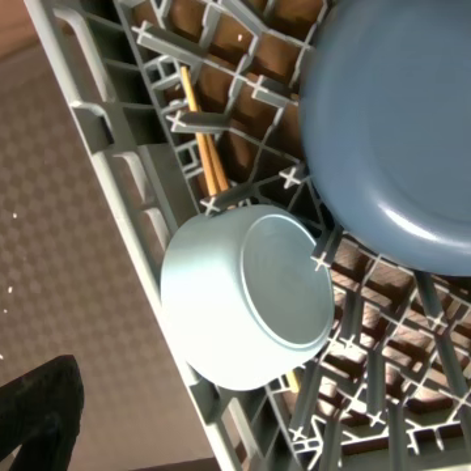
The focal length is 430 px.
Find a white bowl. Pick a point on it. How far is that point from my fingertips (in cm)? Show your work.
Where the fingertips would meet: at (290, 389), depth ≈ 9.5 cm
White bowl: at (247, 293), depth ≈ 22.5 cm
Forward = object depth - fingertip depth = 22.5 - 9.5 = 13.0 cm
Right of the fingertips ≈ -2.3 cm
Down from the fingertips ≈ -0.3 cm
Distance = √(forward² + right² + down²) = √(13.0² + (-2.3)² + (-0.3)²) = 13.2 cm
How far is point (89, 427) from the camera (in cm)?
42.6
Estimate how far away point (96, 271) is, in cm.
38.6
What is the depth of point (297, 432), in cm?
29.0
